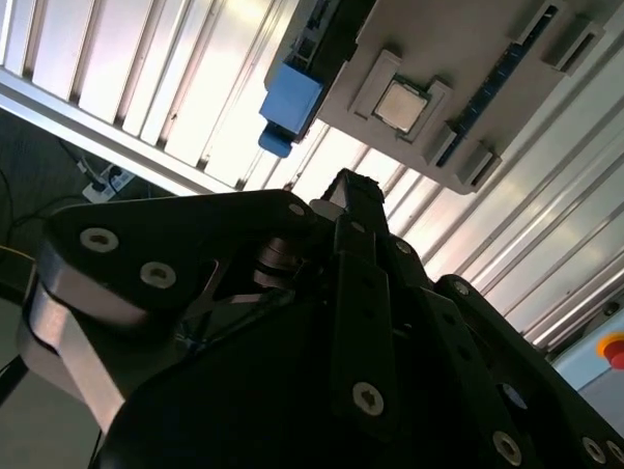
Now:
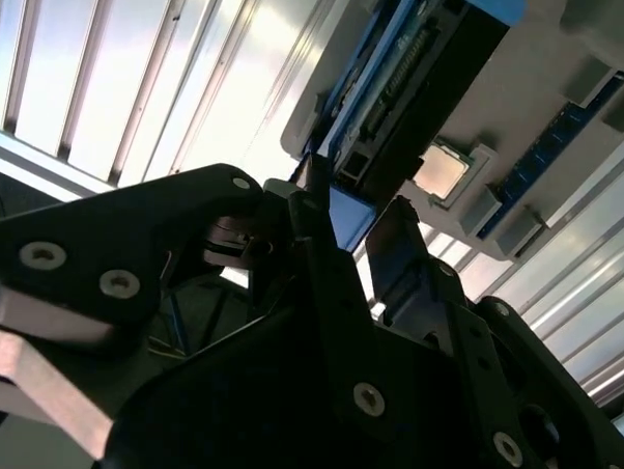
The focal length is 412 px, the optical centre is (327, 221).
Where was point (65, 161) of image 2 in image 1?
[76, 105]
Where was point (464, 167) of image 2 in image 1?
[424, 102]
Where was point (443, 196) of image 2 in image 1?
[406, 130]
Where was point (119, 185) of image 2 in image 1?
[124, 128]
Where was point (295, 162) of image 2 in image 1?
hidden
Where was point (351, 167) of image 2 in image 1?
[303, 51]
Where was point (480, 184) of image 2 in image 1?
[439, 119]
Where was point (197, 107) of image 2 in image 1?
[191, 53]
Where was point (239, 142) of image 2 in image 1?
[229, 85]
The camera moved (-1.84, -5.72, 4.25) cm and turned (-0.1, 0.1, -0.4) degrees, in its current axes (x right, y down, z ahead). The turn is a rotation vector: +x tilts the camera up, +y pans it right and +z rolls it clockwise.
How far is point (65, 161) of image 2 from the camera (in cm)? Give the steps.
Match in image 1: (76, 105)
Lens distortion: small
With the camera's turn undone = (76, 105) rotated by (0.1, -0.1, 0.4) degrees = (76, 102)
Shift in y = 102 - 161 = -59 px
Pixels from centre = 102 - 221 = -119 px
Depth = (focal length * move down - pixels from centre * move ahead) / shift = (412 * (-5.72) - (-119) * 4.25) / (-59) = (-2356.64 - (-505.75)) / (-59) = -1850.89 / (-59) = 31.4 cm
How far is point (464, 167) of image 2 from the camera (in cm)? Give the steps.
Match in image 1: (424, 102)
Lens distortion: small
With the camera's turn undone = (424, 102) rotated by (0.1, -0.1, 0.4) degrees = (424, 102)
Shift in y = 102 - 167 = -65 px
Pixels from centre = 102 - 221 = -119 px
Depth = (focal length * move down - pixels from centre * move ahead) / shift = (412 * (-5.72) - (-119) * 4.25) / (-65) = (-2356.64 - (-505.75)) / (-65) = -1850.89 / (-65) = 28.5 cm
